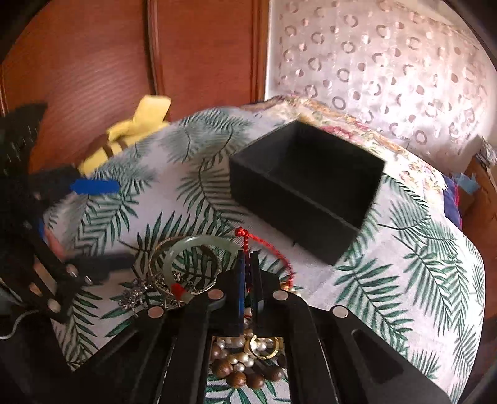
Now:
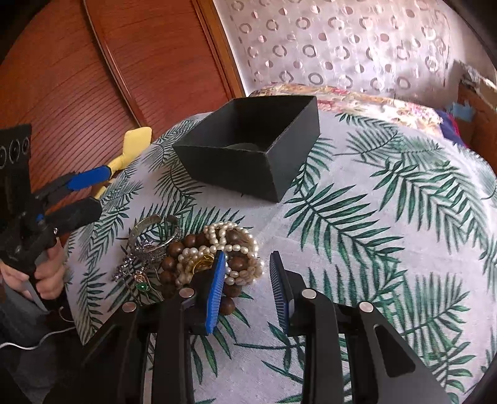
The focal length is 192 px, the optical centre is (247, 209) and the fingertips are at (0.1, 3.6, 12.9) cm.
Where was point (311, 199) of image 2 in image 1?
[358, 270]
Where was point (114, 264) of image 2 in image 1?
[115, 277]
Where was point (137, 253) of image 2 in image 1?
[152, 280]
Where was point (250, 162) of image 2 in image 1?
[335, 230]
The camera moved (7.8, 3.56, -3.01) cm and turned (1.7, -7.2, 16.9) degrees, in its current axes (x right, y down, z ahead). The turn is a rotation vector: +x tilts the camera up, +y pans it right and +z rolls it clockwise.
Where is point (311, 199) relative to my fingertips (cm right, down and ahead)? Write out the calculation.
Match in image 1: (358, 270)
Lens distortion: too large to triangulate
Depth ≈ 16.7 cm
Right of the camera ≈ 5.8 cm
Down from the camera ≈ -0.9 cm
Offset = (right, down, depth) - fingertips = (5.8, -0.9, 16.7) - (0.1, 3.6, 12.9) = (5.7, -4.5, 3.8) cm
Would the fingertips close on that exact spot? no
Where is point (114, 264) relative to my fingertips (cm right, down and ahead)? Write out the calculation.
Match in image 1: (115, 277)
Lens distortion: too large to triangulate
Depth ≈ 18.7 cm
Right of the camera ≈ -16.4 cm
Down from the camera ≈ 6.7 cm
Offset = (right, down, depth) - fingertips = (-16.4, 6.7, 18.7) - (0.1, 3.6, 12.9) = (-16.5, 3.1, 5.8) cm
Would the fingertips close on that exact spot? no
